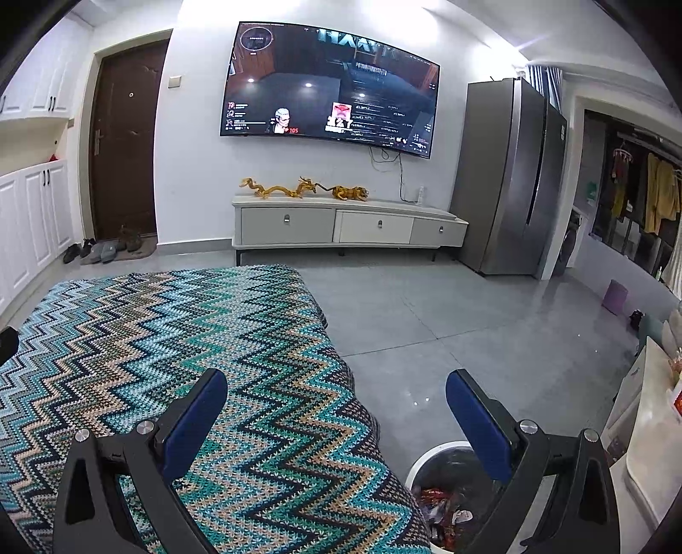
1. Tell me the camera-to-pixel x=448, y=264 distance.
approximately 6.9 ft
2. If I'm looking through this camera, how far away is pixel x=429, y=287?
approximately 5.4 ft
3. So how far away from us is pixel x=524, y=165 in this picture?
approximately 4.8 ft
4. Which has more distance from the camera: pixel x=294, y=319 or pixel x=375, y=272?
pixel x=375, y=272
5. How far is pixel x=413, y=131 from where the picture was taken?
approximately 5.4 ft
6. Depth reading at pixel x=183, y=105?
approximately 3.7 ft
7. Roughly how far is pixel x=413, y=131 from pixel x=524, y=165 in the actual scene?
approximately 3.1 ft
